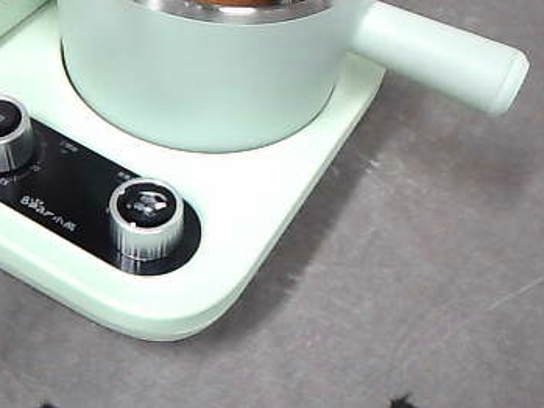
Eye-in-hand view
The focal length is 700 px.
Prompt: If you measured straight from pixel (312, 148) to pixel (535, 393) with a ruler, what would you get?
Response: About 0.171m.

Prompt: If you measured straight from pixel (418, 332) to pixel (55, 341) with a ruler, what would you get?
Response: About 0.190m.

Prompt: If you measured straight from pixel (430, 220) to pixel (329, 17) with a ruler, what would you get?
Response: About 0.159m.

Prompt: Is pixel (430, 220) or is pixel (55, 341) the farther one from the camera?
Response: Pixel (430, 220).

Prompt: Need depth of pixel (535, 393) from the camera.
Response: About 0.369m.

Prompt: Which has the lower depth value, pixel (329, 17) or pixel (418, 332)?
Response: Pixel (329, 17).

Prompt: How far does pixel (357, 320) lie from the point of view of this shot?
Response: About 0.378m.

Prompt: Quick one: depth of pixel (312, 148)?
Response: About 0.374m.

